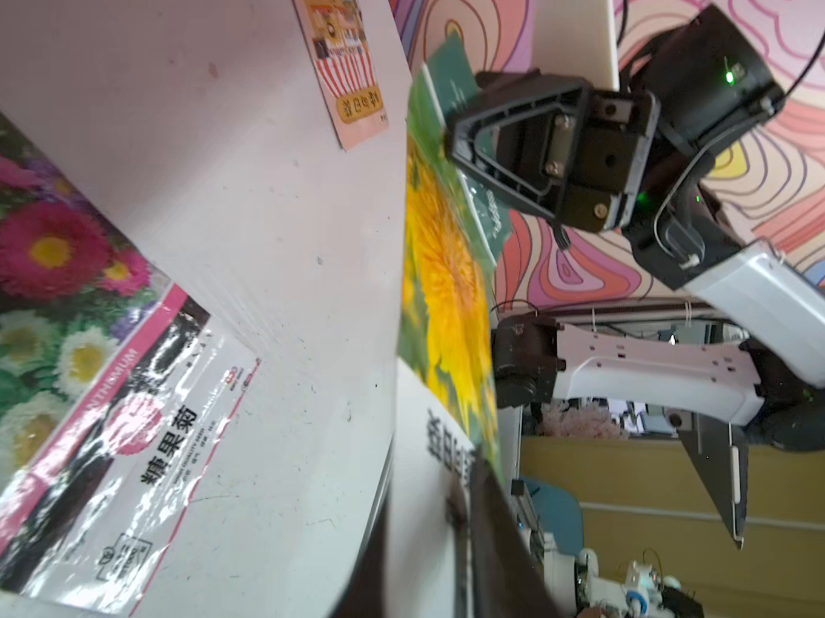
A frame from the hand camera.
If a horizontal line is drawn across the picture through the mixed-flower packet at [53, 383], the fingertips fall below it.
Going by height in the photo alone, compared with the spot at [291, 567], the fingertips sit higher.
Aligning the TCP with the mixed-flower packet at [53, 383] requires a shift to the left.
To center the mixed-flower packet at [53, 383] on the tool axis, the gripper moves 0.146 meters to the left and 0.023 meters down.
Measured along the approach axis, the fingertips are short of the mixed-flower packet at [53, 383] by 0.053 meters.
